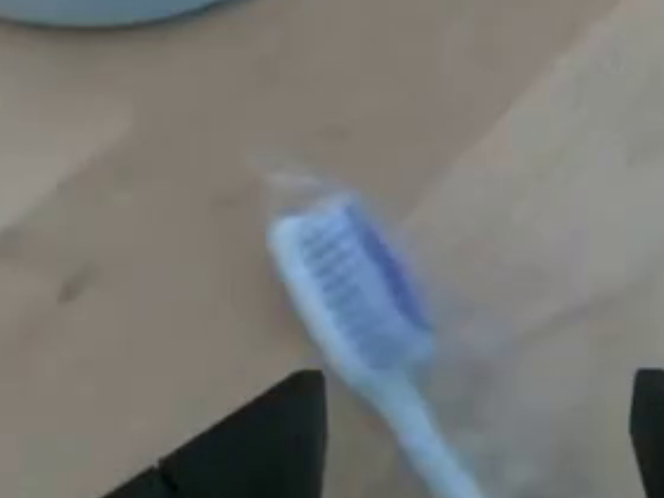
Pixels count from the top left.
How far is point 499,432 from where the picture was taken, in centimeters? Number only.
12
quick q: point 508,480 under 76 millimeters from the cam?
no
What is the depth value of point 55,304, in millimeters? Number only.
127
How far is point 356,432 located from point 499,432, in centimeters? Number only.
2
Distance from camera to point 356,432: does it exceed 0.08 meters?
yes
